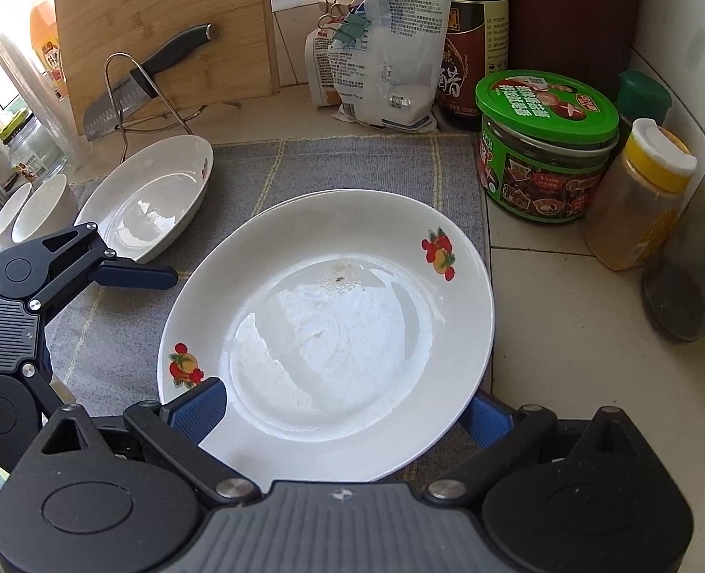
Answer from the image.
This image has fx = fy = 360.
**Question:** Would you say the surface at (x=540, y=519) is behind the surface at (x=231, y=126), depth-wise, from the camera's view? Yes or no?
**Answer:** no

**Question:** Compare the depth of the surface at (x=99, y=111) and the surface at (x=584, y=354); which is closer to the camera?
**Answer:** It's the surface at (x=584, y=354).

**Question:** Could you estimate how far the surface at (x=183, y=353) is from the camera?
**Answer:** 17.7 centimetres from the camera.

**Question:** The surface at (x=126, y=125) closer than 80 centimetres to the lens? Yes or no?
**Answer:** yes

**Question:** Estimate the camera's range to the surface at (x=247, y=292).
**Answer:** The surface at (x=247, y=292) sits about 20.6 centimetres away.

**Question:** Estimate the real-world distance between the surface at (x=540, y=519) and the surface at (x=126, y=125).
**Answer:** The distance is about 66.8 centimetres.

